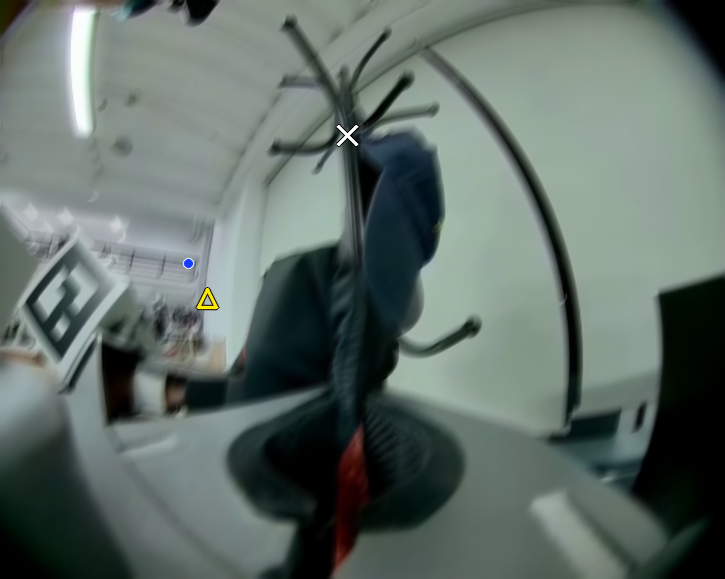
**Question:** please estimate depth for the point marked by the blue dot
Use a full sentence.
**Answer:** The range from the camera to the point marked by the blue dot is 538.2 cm.

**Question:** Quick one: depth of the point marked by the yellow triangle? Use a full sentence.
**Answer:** The point marked by the yellow triangle lies at roughly 238.7 cm from the camera.

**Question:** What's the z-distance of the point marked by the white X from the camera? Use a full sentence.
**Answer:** The distance from the camera to the point marked by the white X is 24.1 cm.

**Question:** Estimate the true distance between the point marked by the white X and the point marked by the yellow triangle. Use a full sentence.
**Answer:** The estimated distance from the point marked by the yellow triangle to the point marked by the white X is 321.3 cm.

